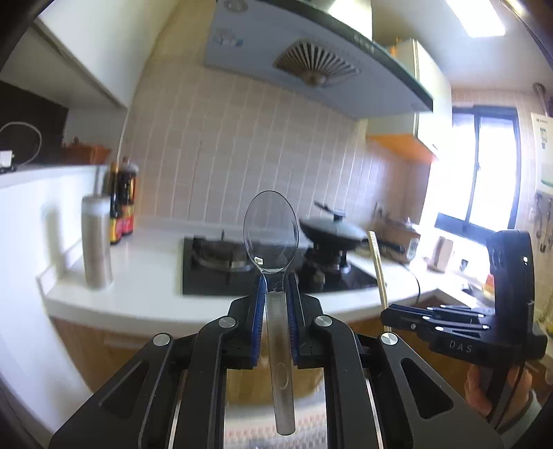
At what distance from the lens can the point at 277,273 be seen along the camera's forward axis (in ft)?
0.435

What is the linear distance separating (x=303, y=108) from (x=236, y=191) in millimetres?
534

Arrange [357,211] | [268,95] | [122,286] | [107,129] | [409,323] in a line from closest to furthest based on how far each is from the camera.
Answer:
[409,323]
[122,286]
[107,129]
[268,95]
[357,211]

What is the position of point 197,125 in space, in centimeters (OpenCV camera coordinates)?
(-33.1, -43.6, 77.6)

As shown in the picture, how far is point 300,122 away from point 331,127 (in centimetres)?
19.2

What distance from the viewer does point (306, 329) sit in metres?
0.078

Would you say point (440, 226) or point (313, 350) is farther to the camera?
point (440, 226)

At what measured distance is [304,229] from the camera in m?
0.807

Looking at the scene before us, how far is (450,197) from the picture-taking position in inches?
48.37

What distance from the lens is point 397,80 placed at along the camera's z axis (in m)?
0.540

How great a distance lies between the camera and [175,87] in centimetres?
68.1

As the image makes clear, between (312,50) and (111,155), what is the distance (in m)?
0.872

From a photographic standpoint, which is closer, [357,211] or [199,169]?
[199,169]

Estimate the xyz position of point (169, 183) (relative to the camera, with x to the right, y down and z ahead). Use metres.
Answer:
(-0.450, -0.191, 0.798)

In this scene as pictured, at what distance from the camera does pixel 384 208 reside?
1.330 m

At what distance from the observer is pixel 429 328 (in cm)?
12.9

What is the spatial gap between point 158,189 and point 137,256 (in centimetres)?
35.7

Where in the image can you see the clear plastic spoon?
(271, 235)
